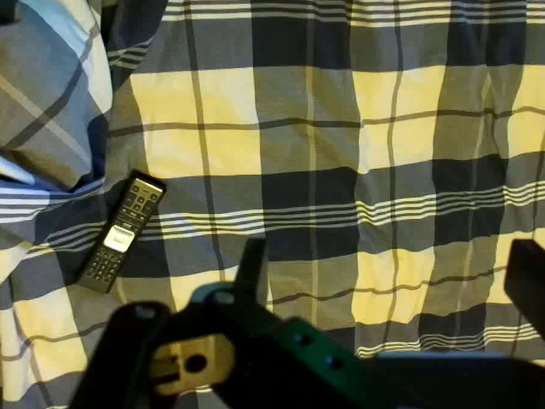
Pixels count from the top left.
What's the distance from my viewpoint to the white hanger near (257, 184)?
No white hanger visible
